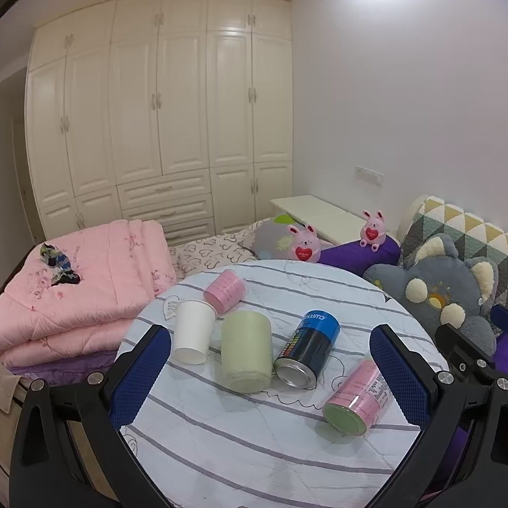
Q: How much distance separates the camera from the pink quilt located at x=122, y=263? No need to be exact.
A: 929 mm.
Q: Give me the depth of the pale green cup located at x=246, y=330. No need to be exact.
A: 322 mm.
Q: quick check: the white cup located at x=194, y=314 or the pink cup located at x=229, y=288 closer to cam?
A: The white cup.
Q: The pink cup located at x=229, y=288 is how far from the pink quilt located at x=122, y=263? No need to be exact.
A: 758 mm.
